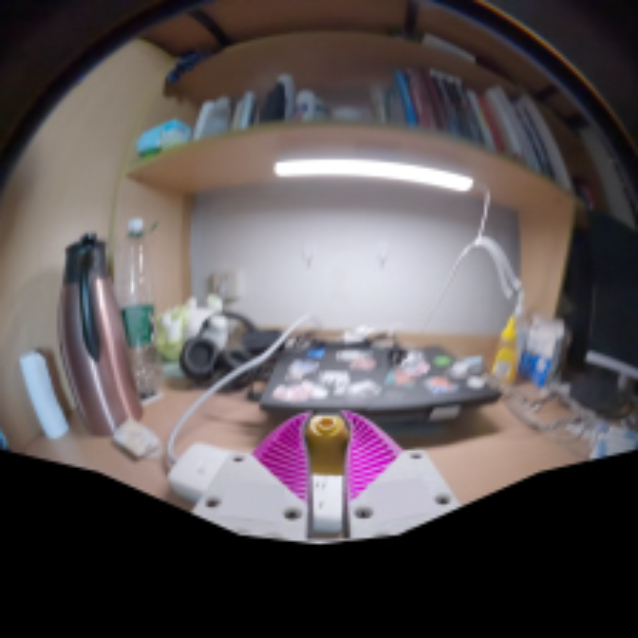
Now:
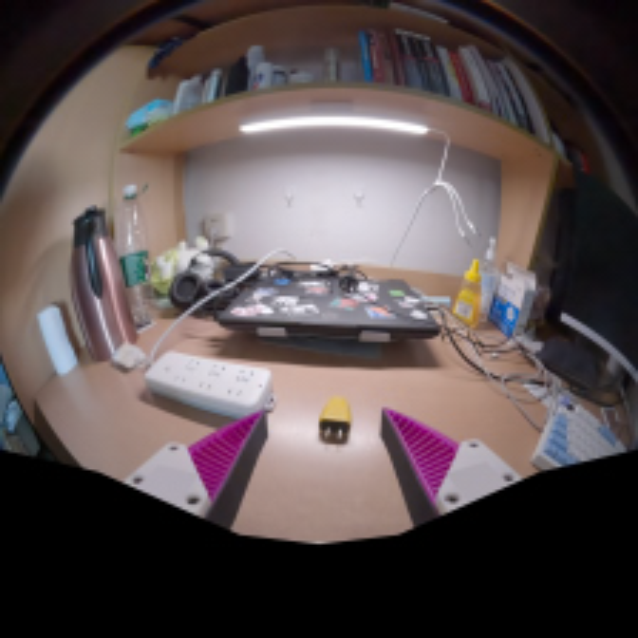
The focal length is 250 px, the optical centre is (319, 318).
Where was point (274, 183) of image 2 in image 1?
[293, 240]
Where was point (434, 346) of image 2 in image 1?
[488, 410]
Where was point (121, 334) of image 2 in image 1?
[123, 408]
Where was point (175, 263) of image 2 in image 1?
[183, 324]
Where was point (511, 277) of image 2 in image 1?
[537, 328]
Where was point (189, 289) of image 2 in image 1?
[204, 357]
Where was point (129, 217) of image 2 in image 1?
[133, 260]
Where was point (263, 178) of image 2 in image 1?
[280, 233]
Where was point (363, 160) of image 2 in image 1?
[386, 217]
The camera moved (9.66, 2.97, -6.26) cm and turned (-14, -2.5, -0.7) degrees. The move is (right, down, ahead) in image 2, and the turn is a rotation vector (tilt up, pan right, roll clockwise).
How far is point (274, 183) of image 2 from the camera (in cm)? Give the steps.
Same point in image 1: (293, 240)
Lens distortion: too large to triangulate
Depth ≈ 69.9 cm
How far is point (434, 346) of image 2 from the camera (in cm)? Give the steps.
Same point in image 1: (488, 410)
Lens distortion: too large to triangulate
Depth ≈ 42.2 cm
